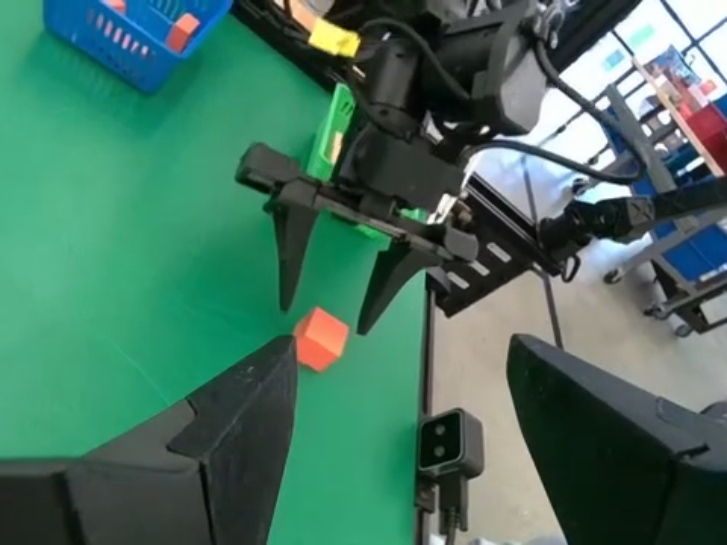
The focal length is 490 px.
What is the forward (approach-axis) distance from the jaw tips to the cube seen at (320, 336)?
around 8.7 in
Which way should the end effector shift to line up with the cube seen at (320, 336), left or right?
left
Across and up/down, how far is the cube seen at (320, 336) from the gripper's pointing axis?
left 1.5 in / down 4.2 in
